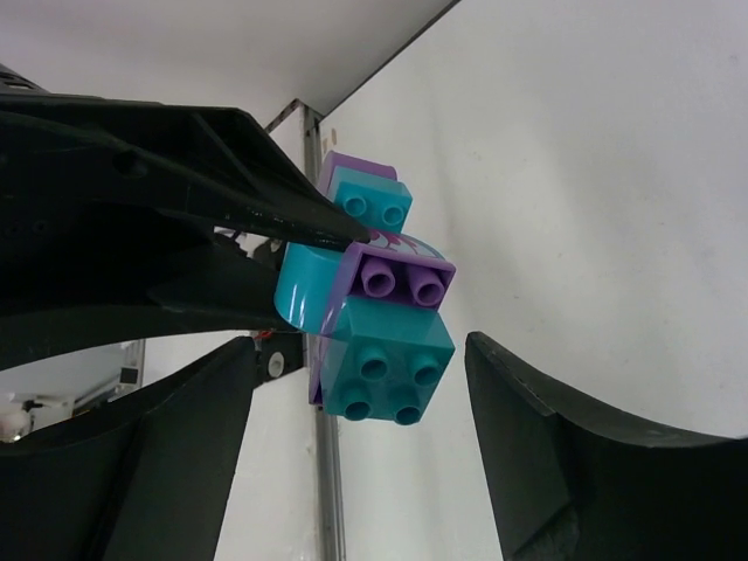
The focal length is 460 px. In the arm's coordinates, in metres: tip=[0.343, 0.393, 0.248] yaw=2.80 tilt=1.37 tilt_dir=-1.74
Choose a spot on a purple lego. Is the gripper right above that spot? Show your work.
Purple lego: at (333, 160)
Where the gripper would land: (360, 343)
Offset right in the picture ≈ -0.027 m
Offset up in the picture ≈ 0.094 m
Picture right, in the arm's axes = (cos(yaw), sin(yaw)) = (cos(2.80), sin(2.80)) = (-0.942, 0.335)
Picture up, in the arm's axes = (-sin(yaw), cos(yaw)) = (-0.335, -0.942)
Move = offset right × picture right + offset up × picture up = -0.027 × (-0.942, 0.335) + 0.094 × (-0.335, -0.942) = (-0.006, -0.098) m
Target = tip + move = (0.343, 0.393) + (-0.006, -0.098) = (0.337, 0.295) m
Distance to move = √((-0.006)² + (-0.098)²) = 0.098 m
Lined up (within 0.02 m)? 0.098 ≥ 0.02, so no
